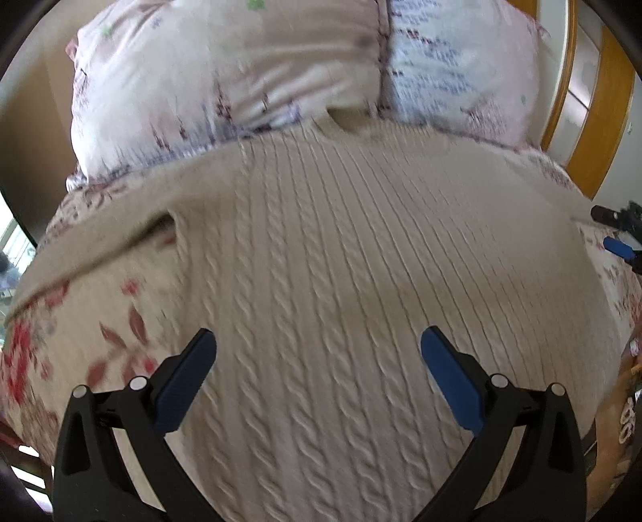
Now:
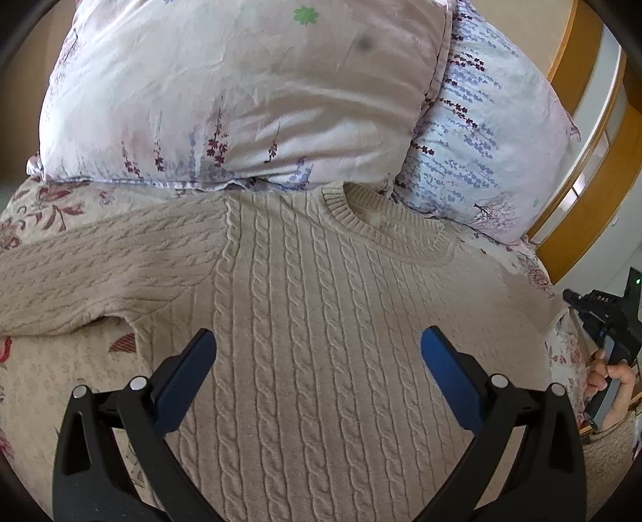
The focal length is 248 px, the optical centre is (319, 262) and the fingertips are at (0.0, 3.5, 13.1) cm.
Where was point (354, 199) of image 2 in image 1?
[343, 123]
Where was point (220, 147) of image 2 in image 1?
[226, 108]
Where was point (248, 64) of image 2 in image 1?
[228, 46]
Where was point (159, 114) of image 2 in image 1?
[175, 98]
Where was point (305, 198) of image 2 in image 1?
[301, 127]
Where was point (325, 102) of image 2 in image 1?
[292, 56]
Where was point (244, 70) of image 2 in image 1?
[226, 51]
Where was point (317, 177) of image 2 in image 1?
[305, 109]
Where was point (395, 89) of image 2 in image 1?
[346, 32]
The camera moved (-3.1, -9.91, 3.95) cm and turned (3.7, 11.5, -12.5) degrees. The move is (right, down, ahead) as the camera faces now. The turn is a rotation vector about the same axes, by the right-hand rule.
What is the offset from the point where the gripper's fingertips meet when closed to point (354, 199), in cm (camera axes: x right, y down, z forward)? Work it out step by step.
Same point in image 1: (343, 123)
Lens distortion: too large to triangulate
Depth by eye ≈ 28.2 cm
Right of the camera ≈ 4.1 cm
Down from the camera ≈ -7.4 cm
From the fingertips = (right, down, depth) - fingertips = (4.1, -7.4, 28.2) - (0.0, 3.5, 13.1) = (4.1, -10.9, 15.1) cm
Would the fingertips close on that exact spot? no
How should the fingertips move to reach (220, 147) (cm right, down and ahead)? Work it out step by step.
Same point in image 1: (226, 108)
Lens distortion: too large to triangulate
Depth by eye ≈ 20.4 cm
Right of the camera ≈ -9.4 cm
Down from the camera ≈ -10.9 cm
From the fingertips = (right, down, depth) - fingertips = (-9.4, -10.9, 20.4) - (0.0, 3.5, 13.1) = (-9.4, -14.4, 7.3) cm
Would the fingertips close on that exact spot? no
